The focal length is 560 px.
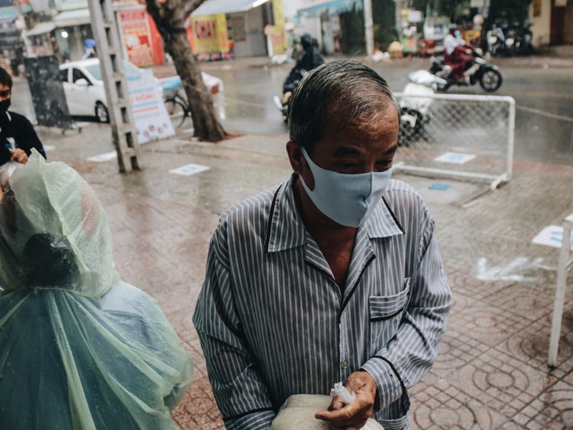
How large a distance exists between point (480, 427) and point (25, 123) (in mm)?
3296

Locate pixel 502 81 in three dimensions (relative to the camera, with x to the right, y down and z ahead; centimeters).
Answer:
(516, -318, 1321)

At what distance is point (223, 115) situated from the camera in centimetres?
1334

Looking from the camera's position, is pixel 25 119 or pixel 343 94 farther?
pixel 25 119

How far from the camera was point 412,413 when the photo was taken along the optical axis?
2916 mm

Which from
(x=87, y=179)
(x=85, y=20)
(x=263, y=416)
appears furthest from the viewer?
(x=85, y=20)

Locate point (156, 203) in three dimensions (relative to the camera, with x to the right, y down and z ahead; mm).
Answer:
(-1594, -141, 7053)

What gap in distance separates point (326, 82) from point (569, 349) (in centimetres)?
284

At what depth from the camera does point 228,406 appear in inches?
57.9

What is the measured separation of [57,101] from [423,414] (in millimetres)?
10728

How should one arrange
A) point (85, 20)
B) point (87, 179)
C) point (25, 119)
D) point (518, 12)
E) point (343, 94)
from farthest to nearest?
point (518, 12) > point (85, 20) > point (87, 179) > point (25, 119) > point (343, 94)

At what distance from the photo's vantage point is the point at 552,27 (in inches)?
579

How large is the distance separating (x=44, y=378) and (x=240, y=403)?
48cm

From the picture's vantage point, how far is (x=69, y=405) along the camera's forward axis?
55.6 inches

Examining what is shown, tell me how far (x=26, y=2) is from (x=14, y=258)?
663 cm

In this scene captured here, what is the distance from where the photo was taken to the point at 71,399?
55.3 inches

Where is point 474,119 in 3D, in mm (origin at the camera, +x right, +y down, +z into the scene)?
(2503, -1267, 7389)

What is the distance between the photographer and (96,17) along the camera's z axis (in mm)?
7796

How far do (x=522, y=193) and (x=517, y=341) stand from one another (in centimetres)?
323

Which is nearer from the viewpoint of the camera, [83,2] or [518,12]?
[83,2]

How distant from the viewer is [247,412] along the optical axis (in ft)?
4.75

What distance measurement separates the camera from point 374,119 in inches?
48.2

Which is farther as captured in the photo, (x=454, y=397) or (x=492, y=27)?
(x=492, y=27)
